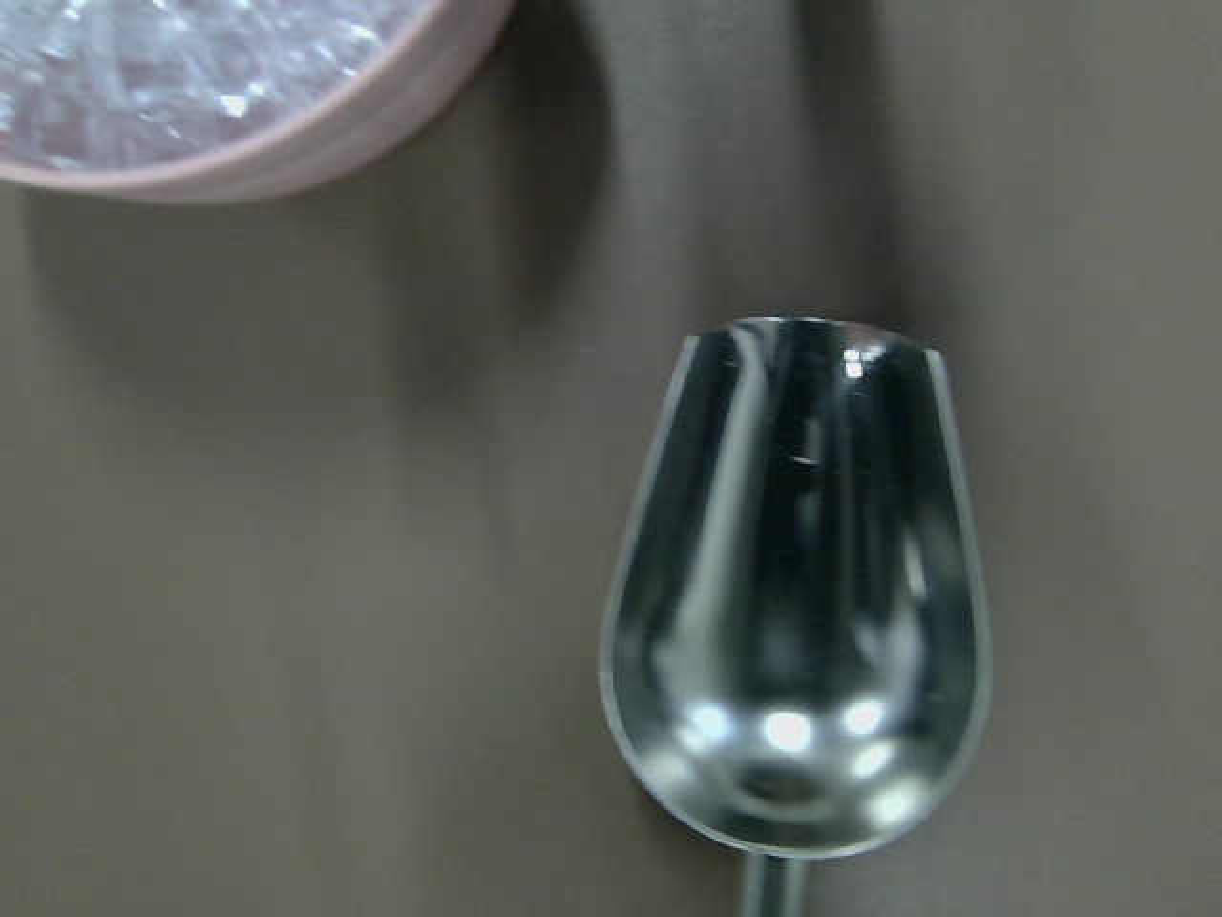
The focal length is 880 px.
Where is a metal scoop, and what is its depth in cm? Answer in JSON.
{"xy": [795, 663], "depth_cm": 23.6}
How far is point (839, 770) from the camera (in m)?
0.230
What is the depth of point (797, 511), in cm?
24.0
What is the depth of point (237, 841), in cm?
28.9
